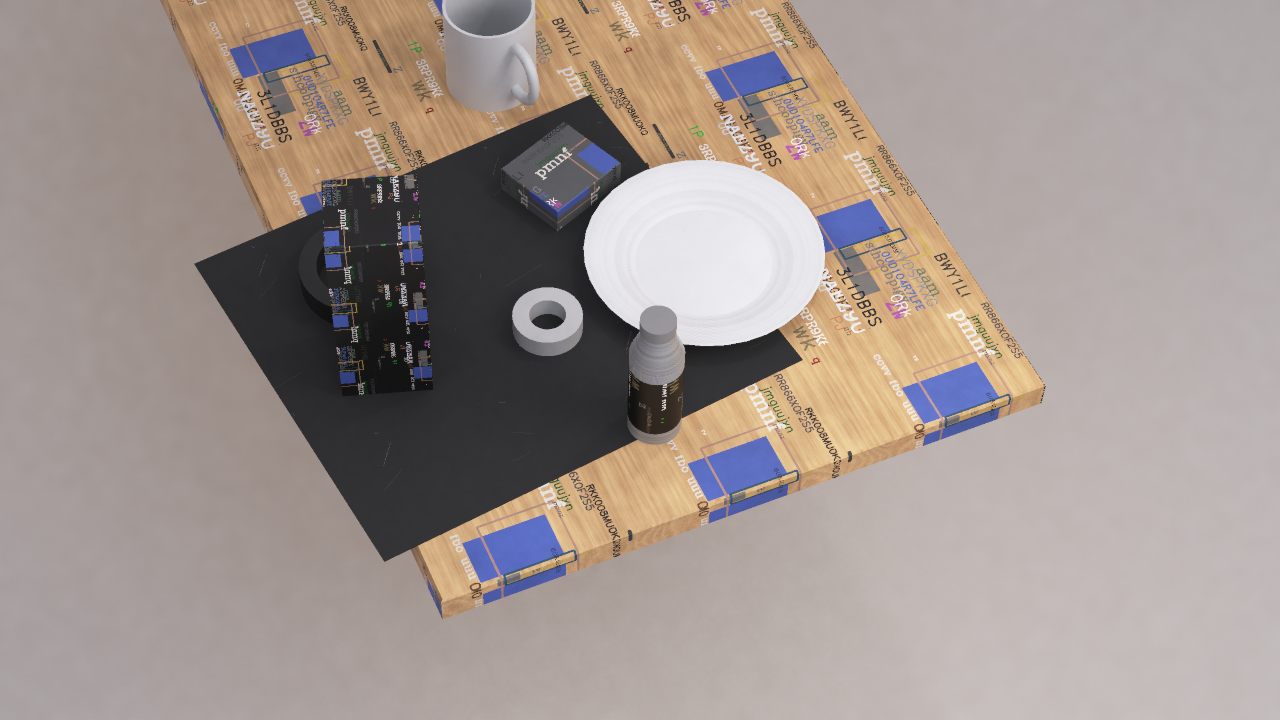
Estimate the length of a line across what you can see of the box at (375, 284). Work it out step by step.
Physical size ≈ 7.7 cm
Opposite edges: (329, 288), (424, 281)
Size in pixels = √((424 - 329)² + (288 - 281)²) = 95 px
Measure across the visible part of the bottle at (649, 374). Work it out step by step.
Physical size ≈ 4.5 cm
Opposite edges: (628, 373), (683, 376)
Size in pixels = √((683 - 628)² + (376 - 373)²) = 55 px
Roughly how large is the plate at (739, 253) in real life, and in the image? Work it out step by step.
Physical size ≈ 21.2 cm
Opposite edges: (584, 253), (824, 253)
Size in pixels = 824 - 584 = 240 px
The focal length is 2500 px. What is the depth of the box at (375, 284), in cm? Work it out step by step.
Depth = focal length · physical size / size in pixels = 2500 · 7.7 / 95 = 202.6 cm
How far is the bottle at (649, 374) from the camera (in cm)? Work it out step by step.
Depth = focal length · physical size / size in pixels = 2500 · 4.5 / 55 = 204.5 cm
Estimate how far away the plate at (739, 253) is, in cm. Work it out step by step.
Depth = focal length · physical size / size in pixels = 2500 · 21.2 / 240 = 220.8 cm
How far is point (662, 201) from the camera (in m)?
2.25
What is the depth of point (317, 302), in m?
2.16
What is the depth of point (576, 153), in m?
2.26
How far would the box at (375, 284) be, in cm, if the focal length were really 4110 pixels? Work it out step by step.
Depth = focal length · physical size / size in pixels = 4110 · 7.7 / 95 = 333.1 cm
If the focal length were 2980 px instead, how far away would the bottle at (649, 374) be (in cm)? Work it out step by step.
Depth = focal length · physical size / size in pixels = 2980 · 4.5 / 55 = 243.8 cm
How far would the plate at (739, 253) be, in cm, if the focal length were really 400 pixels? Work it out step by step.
Depth = focal length · physical size / size in pixels = 400 · 21.2 / 240 = 35.3 cm
